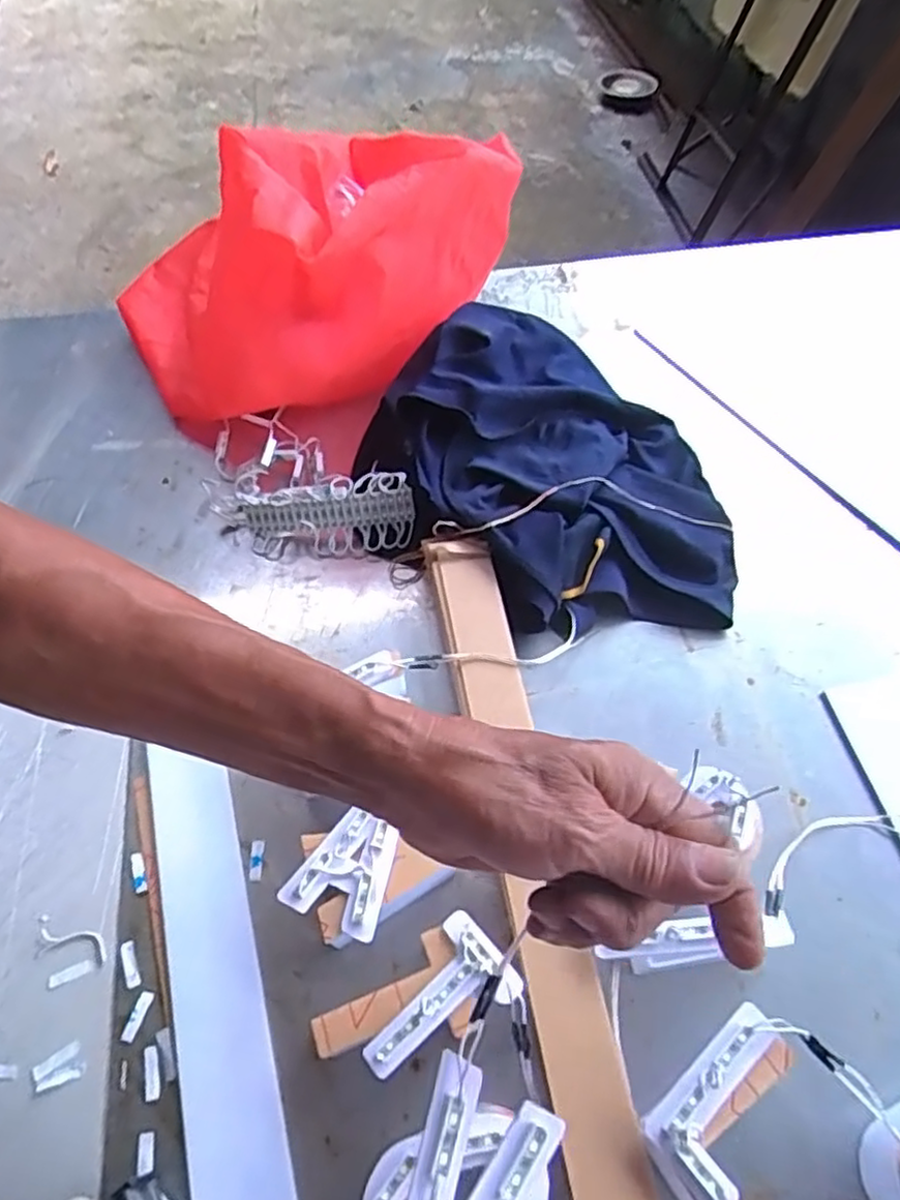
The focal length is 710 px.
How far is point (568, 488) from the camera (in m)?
0.540
